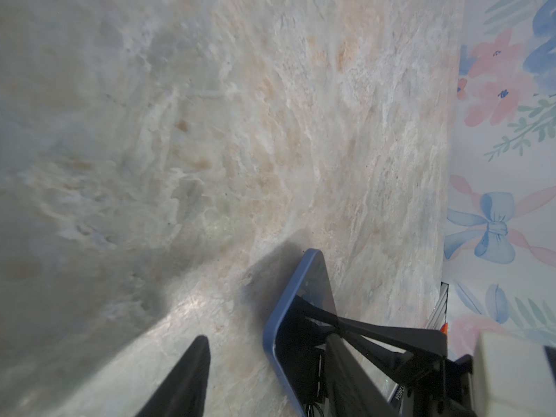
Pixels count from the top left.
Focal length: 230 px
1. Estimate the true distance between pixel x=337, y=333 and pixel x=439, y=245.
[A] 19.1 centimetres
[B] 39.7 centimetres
B
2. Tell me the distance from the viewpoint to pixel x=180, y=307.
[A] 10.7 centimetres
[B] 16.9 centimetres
A
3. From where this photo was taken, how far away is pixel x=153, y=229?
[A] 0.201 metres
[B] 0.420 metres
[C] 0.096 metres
C
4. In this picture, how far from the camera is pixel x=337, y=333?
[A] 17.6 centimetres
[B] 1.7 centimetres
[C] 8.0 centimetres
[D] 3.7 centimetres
A
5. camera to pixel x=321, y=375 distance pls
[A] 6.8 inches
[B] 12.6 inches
A
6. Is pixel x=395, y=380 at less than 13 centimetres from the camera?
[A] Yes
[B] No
B
